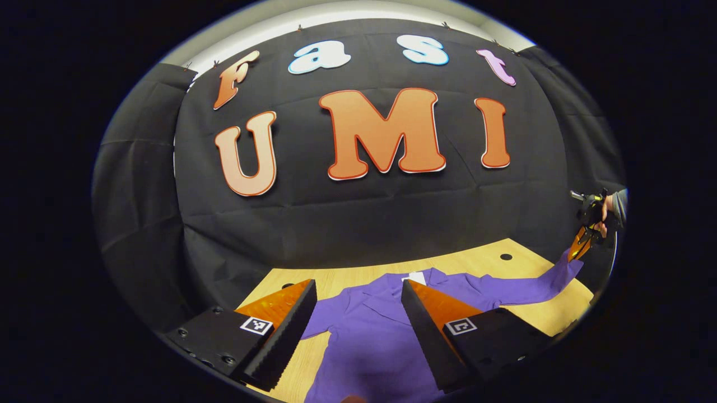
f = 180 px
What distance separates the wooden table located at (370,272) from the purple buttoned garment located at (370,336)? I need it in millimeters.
350 millimeters

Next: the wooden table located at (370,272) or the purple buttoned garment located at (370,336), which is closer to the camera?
the purple buttoned garment

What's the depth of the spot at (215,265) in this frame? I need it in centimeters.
66.8 centimeters

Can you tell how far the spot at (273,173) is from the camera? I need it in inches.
23.0 inches

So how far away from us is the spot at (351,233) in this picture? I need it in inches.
26.1 inches

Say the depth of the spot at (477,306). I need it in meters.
0.352 meters

